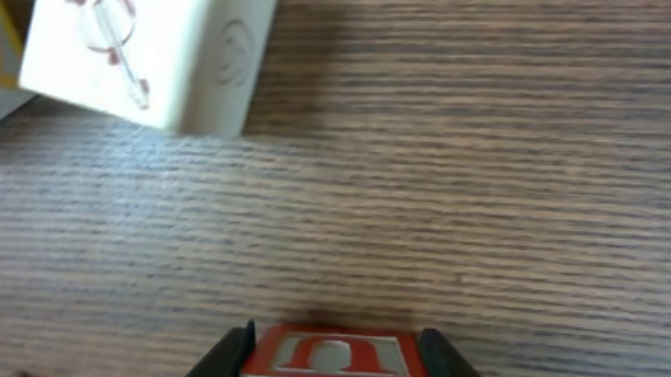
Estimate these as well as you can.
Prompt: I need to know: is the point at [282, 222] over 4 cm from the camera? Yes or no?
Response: yes

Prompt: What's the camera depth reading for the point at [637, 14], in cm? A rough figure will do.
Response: 9 cm

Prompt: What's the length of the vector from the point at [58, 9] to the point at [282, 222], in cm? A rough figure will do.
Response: 6 cm

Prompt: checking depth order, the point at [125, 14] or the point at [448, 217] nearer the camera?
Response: the point at [125, 14]

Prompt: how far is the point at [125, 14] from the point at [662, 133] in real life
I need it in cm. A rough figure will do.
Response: 10 cm

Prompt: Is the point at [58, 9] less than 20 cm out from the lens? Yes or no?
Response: yes

